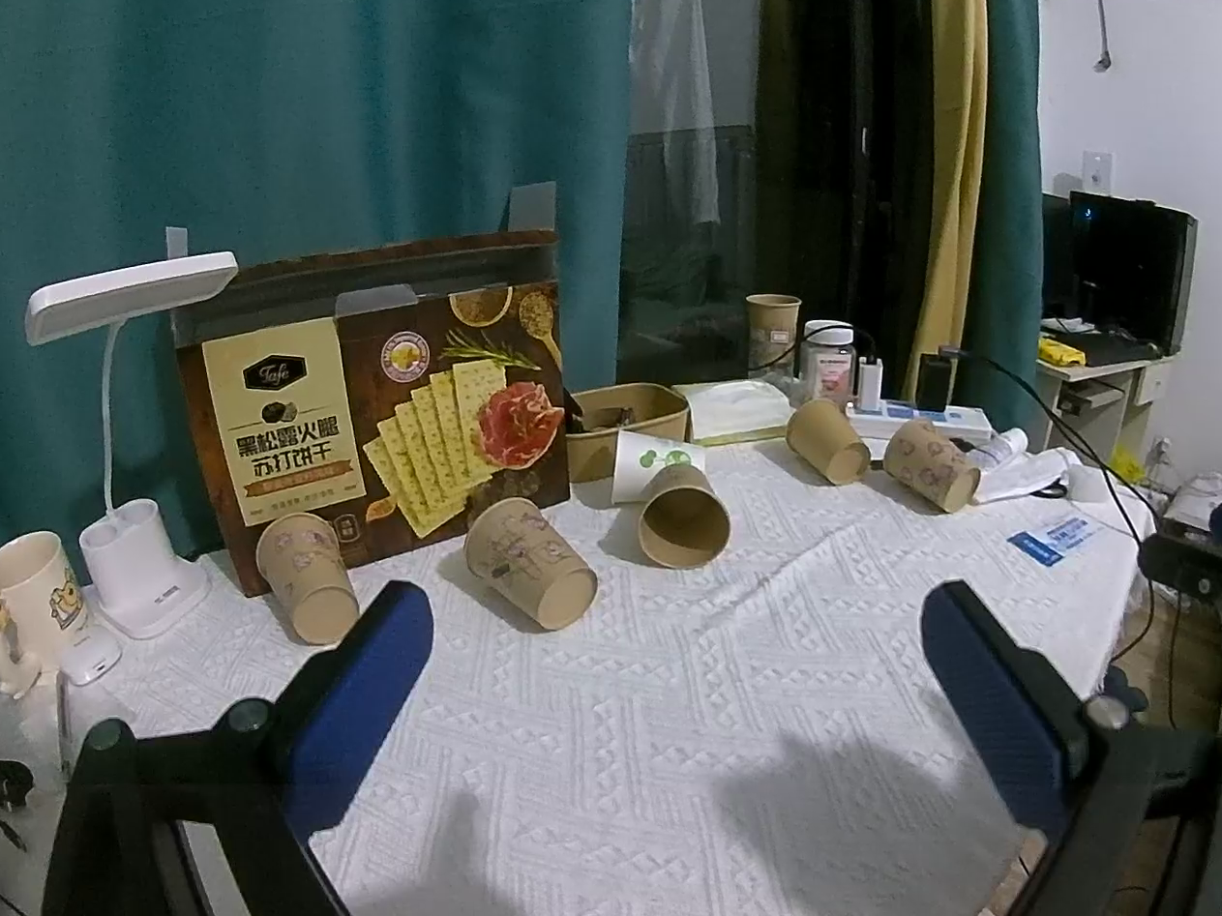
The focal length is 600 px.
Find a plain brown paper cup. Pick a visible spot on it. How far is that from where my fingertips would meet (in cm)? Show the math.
Where the fingertips would meet: at (672, 570), depth: about 13.1 cm
Plain brown paper cup: at (823, 438), depth: about 59.7 cm
Ahead = object depth - fingertip depth = 59.7 - 13.1 = 46.6 cm
Right of the fingertips: about 15.4 cm
Down from the fingertips: about -1.1 cm
Distance = sqrt(ahead^2 + right^2 + down^2) = sqrt(46.6^2 + 15.4^2 + (-1.1)^2) = 49.1 cm
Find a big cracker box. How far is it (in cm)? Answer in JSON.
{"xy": [382, 395], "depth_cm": 42.8}
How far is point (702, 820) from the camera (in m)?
0.256
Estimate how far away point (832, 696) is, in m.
0.338
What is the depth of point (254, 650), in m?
0.334
